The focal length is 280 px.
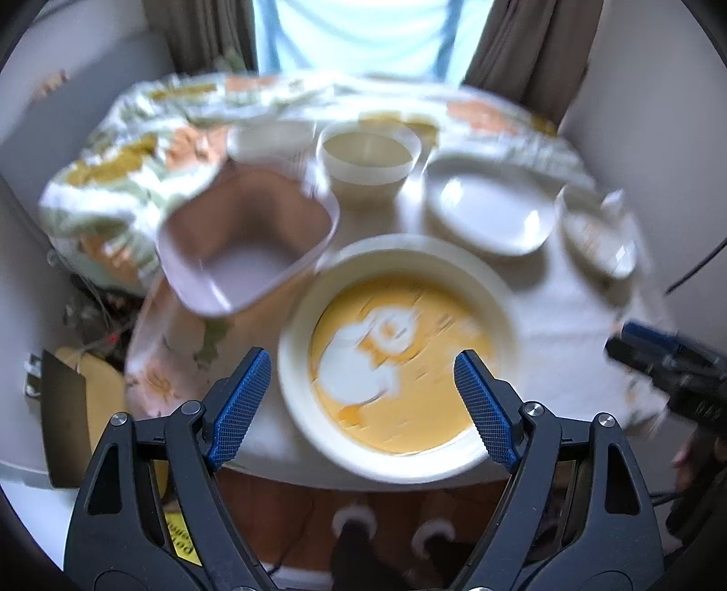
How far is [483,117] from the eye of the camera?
919 mm

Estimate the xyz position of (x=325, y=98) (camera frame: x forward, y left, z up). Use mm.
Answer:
(883, 142, 680)

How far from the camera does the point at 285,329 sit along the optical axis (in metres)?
0.211

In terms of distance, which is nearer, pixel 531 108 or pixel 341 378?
pixel 341 378

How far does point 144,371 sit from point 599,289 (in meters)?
0.564

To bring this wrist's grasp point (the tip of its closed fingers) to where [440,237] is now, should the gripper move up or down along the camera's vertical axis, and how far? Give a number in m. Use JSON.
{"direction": "up", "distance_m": 0.085}

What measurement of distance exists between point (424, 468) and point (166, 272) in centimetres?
25.4

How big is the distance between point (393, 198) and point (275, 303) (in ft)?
0.641

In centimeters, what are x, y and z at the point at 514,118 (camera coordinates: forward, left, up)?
(96.2, -67.4, 72.1)

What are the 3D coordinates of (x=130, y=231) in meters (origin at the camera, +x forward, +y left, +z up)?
(0.475, 0.542, 0.114)

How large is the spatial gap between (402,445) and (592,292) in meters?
0.332

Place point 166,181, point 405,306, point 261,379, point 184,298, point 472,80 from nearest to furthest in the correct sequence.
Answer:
point 261,379 → point 184,298 → point 405,306 → point 166,181 → point 472,80

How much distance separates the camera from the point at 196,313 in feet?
0.581

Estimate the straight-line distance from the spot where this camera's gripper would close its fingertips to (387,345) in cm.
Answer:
11.0

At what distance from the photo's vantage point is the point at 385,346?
0.774 ft

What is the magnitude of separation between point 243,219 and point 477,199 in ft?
1.005

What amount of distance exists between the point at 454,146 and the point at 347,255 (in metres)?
0.725

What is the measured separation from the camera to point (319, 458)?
185 millimetres

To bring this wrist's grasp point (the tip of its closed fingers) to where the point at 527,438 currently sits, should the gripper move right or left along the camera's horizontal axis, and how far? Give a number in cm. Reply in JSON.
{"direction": "right", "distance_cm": 5.0}

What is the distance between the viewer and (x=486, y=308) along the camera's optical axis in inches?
9.54

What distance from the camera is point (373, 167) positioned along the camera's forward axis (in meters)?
0.343

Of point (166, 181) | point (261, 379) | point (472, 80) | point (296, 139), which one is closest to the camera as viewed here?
point (261, 379)

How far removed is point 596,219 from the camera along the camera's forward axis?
38.2 centimetres

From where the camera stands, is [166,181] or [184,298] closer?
[184,298]

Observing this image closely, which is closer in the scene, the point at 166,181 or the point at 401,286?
the point at 401,286

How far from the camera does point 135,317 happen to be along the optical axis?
729 mm

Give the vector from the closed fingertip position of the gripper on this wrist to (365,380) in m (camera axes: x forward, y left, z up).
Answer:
(0.089, -0.002, -0.047)
